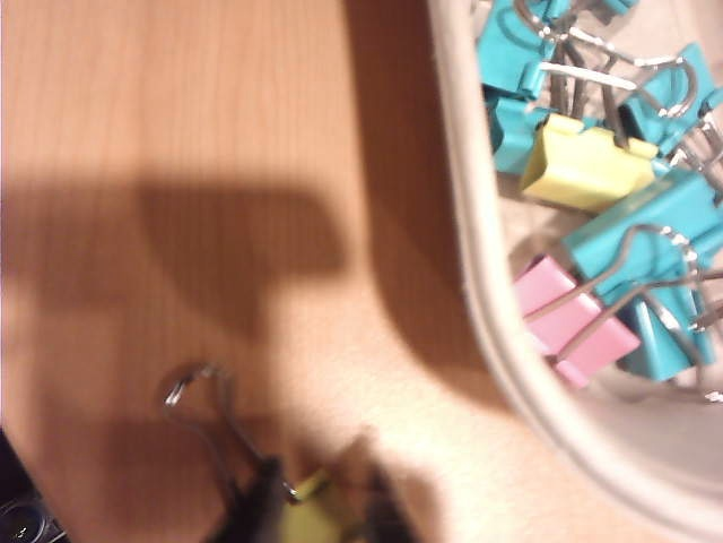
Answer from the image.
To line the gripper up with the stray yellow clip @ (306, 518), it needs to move 0.3cm to the left.
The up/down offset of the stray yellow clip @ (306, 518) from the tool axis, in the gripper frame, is 1.2cm down.
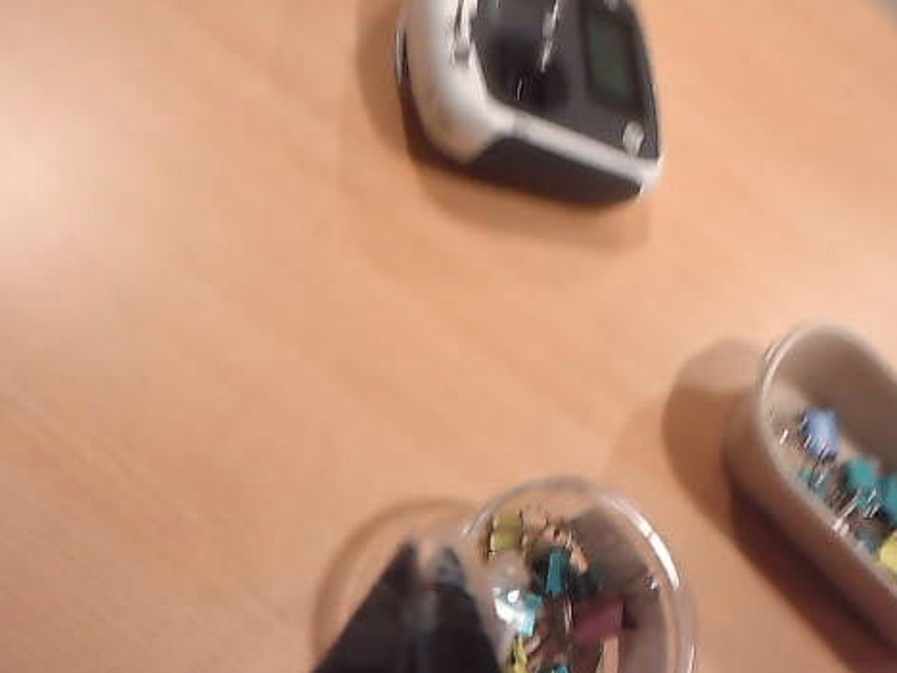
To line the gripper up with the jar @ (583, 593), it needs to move 4.0cm to the right.
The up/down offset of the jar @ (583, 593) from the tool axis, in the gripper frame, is 22.4cm down.
